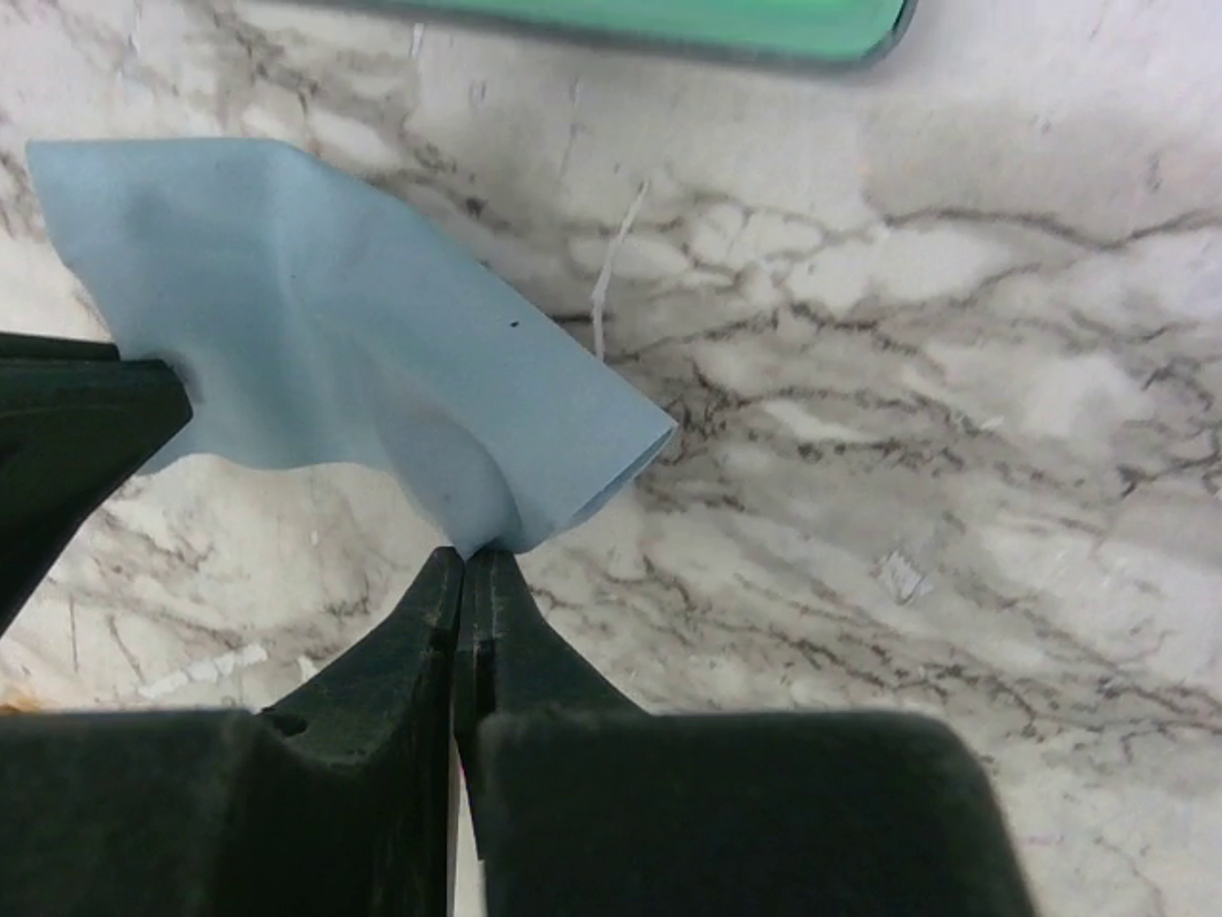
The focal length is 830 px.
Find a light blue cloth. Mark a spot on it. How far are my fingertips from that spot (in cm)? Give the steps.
Where the fingertips would meet: pixel (472, 566), depth ≈ 14.9 cm
Light blue cloth: pixel (354, 352), depth ≈ 15.4 cm
Ahead = object depth - fingertip depth = 15.4 - 14.9 = 0.5 cm
Right of the fingertips ≈ -2.2 cm
Down from the fingertips ≈ -3.9 cm
Total distance = sqrt(ahead^2 + right^2 + down^2) = sqrt(0.5^2 + (-2.2)^2 + (-3.9)^2) = 4.5 cm
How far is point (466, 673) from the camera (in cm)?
8.9
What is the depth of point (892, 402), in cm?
15.7
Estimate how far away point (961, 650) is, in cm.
16.7
